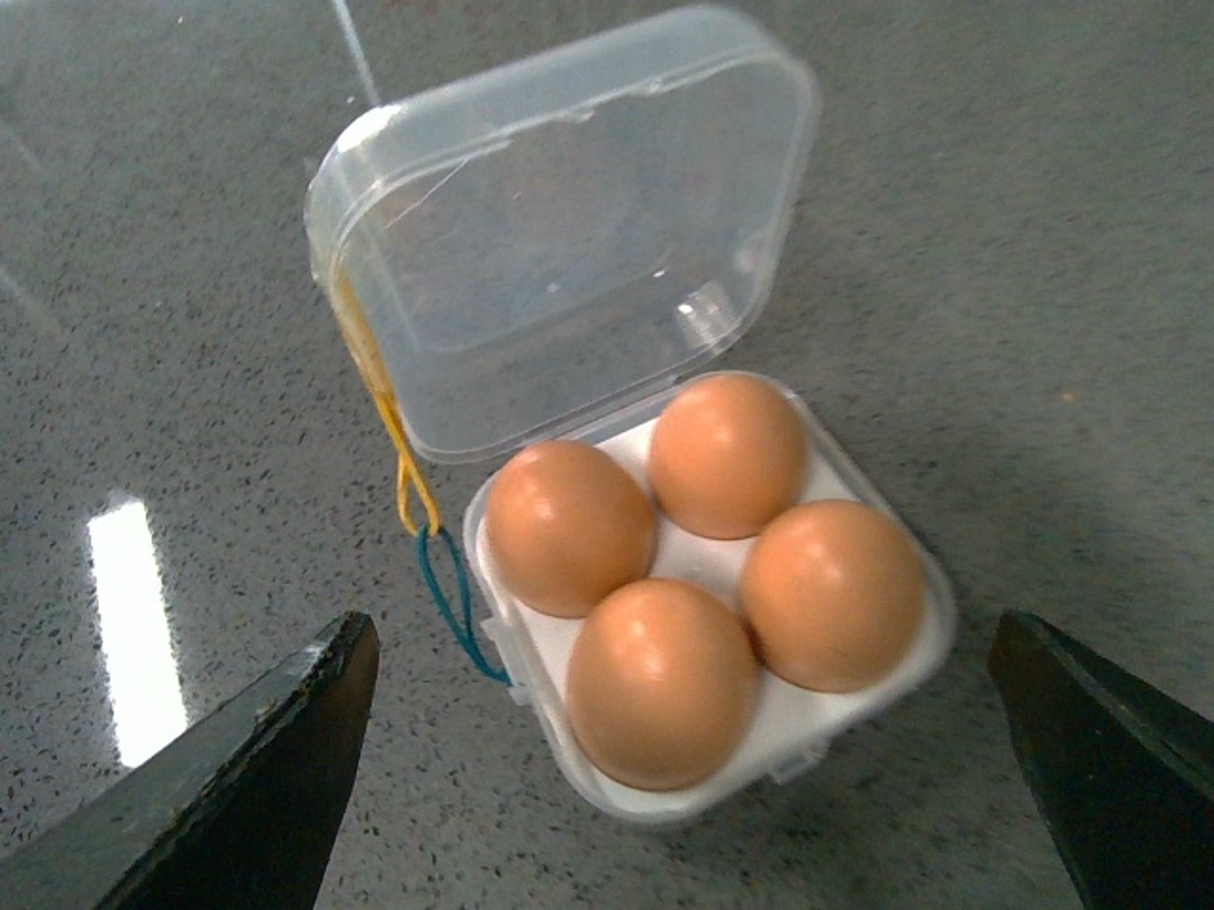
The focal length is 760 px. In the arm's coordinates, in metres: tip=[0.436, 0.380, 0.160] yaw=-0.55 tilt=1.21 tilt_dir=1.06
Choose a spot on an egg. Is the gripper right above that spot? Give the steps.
Egg: pixel (664, 668)
Spot straight below the gripper: (672, 781)
Error right in the image ≈ 0.000 m
Error up in the image ≈ 0.017 m
Image right, in the arm's axes = (cos(yaw), sin(yaw)) = (cos(-0.55), sin(-0.55)) = (0.853, -0.523)
Image up, in the arm's axes = (-sin(yaw), cos(yaw)) = (0.523, 0.853)
Move = error right × image right + error up × image up = 0.000 × (0.853, -0.523) + 0.017 × (0.523, 0.853) = (0.009, 0.015) m
Goal = tip + move = (0.436, 0.380) + (0.009, 0.015) = (0.445, 0.395) m
Length of the move = √(0.009² + 0.015²) = 0.017 m
Lined up (within 0.02 m)? 0.017 < 0.02, so yes
